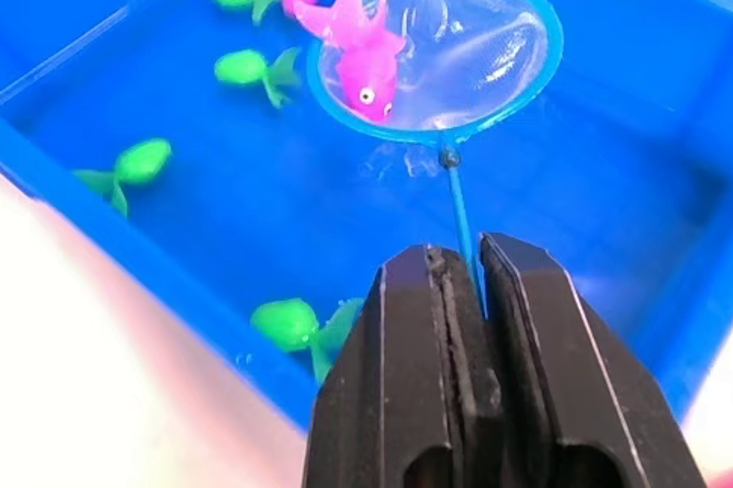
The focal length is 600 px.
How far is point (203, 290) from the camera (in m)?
0.173
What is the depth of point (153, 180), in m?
0.258
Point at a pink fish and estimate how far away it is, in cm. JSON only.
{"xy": [345, 26], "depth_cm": 18.3}
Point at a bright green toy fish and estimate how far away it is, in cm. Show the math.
Pixel: (247, 67)
Opposite edges: (223, 81), (298, 77)
Apparent size = √((298 − 223)² + (81 − 77)²) = 75 px
Actual size ≈ 3.5 cm
Depth = focal length × actual size / apparent size = 600 × 3.5 / 75 = 28.0 cm
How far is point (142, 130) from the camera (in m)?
0.274
